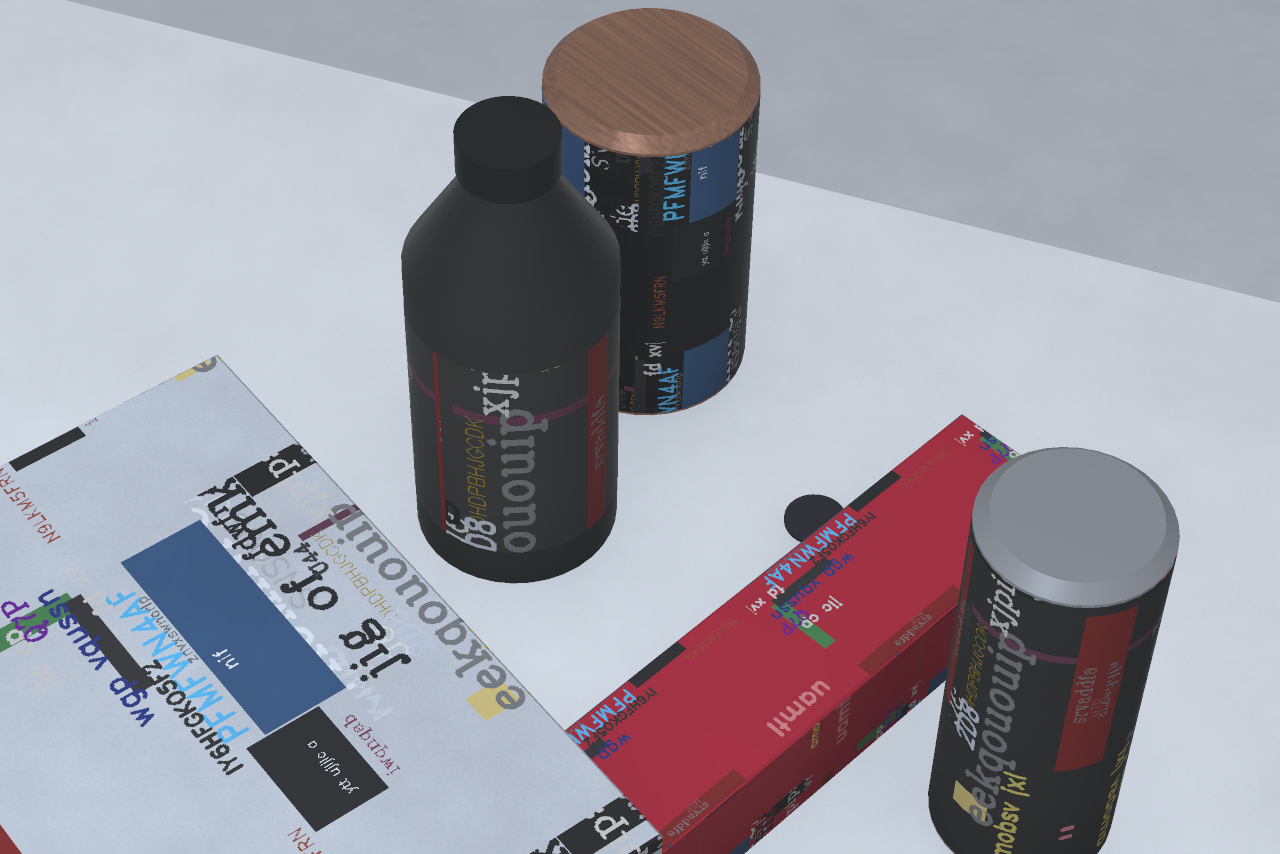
Estimate how far from the lens the can at pixel (666, 189) is. Tell me briefly.
=> About 85.4 cm from the camera.
How far does the camera sit from the point at (142, 478)? Tell me briefly.
=> Its depth is about 83.3 cm.
does the point at (1049, 589) exceed 56 cm in distance from the camera
=> yes
Guess how far the box at pixel (800, 659) is from the lens. Tell me briefly.
=> Depth: 82.0 cm.
So is the coin at pixel (809, 514) further from the camera than 40 cm, would you say?
=> yes
